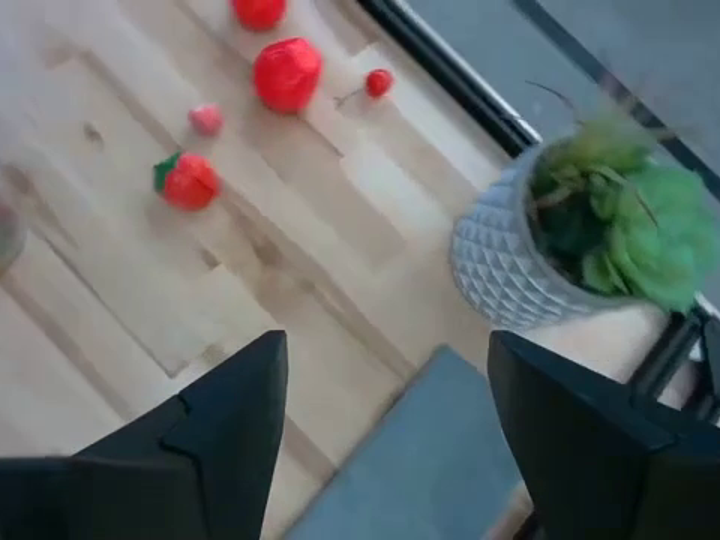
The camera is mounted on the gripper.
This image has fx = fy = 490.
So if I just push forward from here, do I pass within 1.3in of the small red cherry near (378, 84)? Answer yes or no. no
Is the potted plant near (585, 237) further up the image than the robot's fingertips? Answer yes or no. Yes.
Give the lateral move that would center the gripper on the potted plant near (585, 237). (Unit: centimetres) About 13.0cm to the right, I think.
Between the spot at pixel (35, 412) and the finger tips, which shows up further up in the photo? In the photo, the finger tips appear further up.
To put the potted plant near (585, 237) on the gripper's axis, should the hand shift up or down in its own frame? Go down.
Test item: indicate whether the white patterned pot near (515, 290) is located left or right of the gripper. Right, no doubt.
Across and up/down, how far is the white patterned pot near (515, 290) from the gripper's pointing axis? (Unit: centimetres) Move 10.6cm to the right and 8.4cm down.
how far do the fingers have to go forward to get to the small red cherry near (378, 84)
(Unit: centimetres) 38.1cm or so.
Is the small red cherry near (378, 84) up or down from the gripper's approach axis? The gripper should go up.
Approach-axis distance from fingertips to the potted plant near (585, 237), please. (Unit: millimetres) The potted plant near (585, 237) is 189mm ahead.
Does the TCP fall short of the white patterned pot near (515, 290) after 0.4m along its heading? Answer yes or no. no
